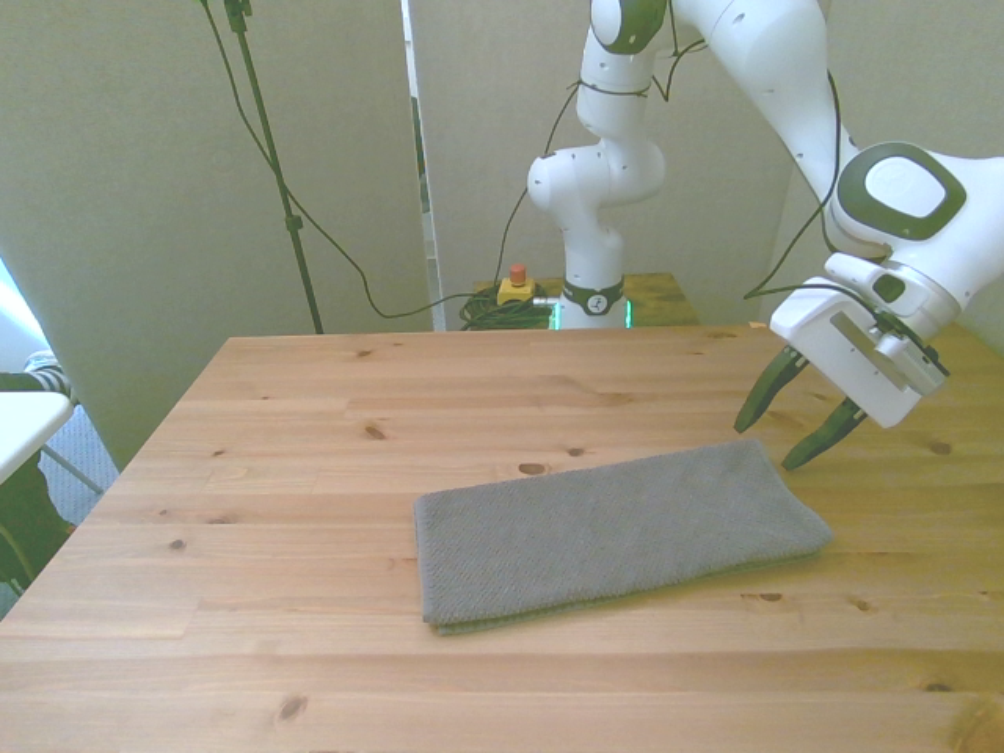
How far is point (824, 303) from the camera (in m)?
0.575
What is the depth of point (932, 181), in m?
0.564
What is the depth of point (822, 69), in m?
0.681
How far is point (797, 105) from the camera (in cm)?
70.6
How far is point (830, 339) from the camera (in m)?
0.598
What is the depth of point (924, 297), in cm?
57.0
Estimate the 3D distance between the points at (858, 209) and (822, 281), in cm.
8.3
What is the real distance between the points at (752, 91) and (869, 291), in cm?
28.6
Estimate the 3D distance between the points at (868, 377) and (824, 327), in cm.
8.5
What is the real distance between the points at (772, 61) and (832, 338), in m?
0.311
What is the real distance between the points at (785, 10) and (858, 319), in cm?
33.3
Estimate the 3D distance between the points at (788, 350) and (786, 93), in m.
0.307
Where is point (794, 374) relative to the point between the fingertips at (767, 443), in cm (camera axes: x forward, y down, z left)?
-4.4, -7.5, -0.8
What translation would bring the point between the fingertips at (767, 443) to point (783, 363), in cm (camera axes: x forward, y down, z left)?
-4.1, -8.6, 0.2
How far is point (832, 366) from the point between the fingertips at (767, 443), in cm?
10.6
